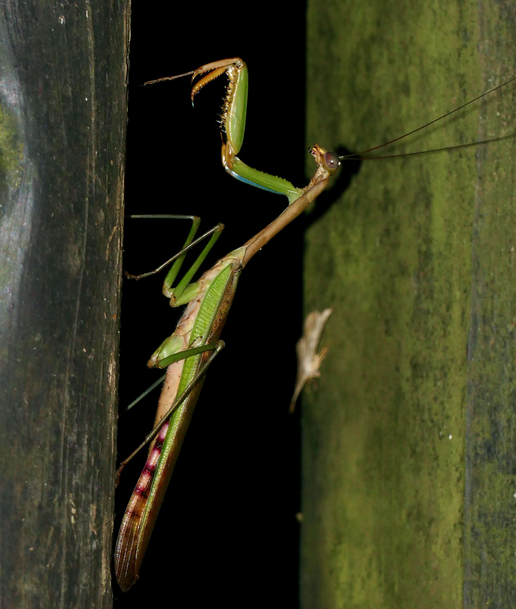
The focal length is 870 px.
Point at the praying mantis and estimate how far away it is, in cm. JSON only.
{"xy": [202, 313], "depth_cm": 13.8}
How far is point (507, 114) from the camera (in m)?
0.132
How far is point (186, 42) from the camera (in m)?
0.181
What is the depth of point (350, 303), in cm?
16.8
